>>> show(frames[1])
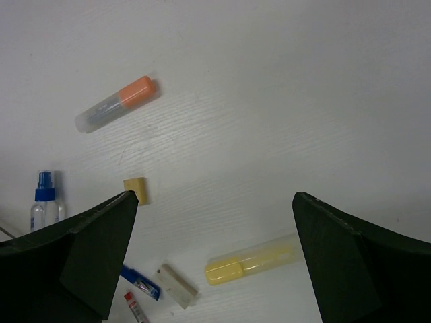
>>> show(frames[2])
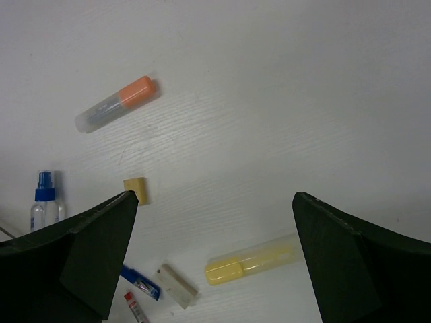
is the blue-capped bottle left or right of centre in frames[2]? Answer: left
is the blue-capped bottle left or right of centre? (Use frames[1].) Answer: left
